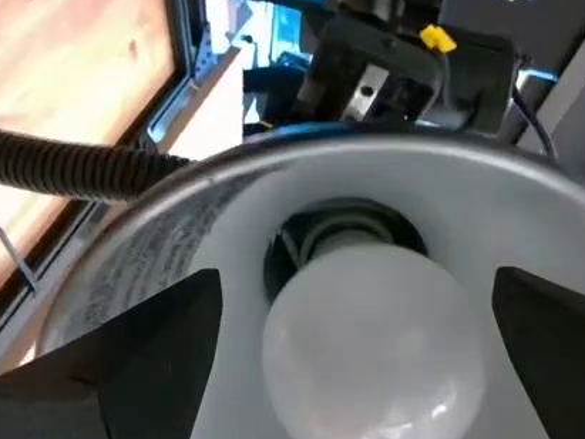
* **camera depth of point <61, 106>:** 45.1cm
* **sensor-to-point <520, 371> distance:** 9.2cm
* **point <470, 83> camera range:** 28.2cm
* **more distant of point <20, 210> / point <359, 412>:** Point <20, 210>
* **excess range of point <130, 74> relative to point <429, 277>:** 43.0cm
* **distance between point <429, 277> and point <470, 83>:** 20.7cm
